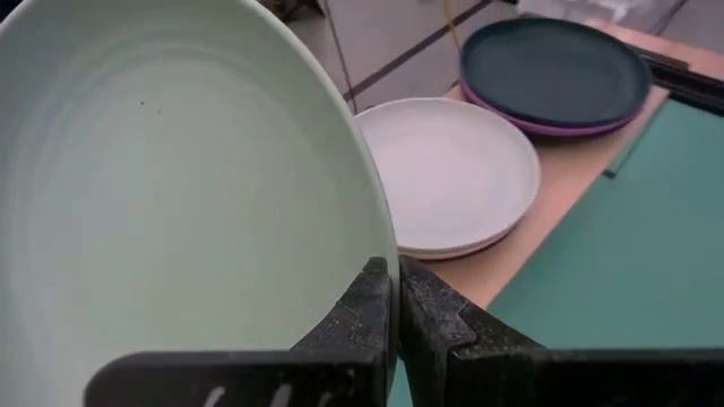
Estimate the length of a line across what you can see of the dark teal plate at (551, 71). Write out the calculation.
Physical size ≈ 19.3 cm
Opposite edges: (461, 59), (649, 86)
Size in the image = √((649 - 461)² + (86 - 59)²) = 190 px
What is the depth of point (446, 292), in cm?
7.7
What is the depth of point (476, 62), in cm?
42.8
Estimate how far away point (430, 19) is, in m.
2.494
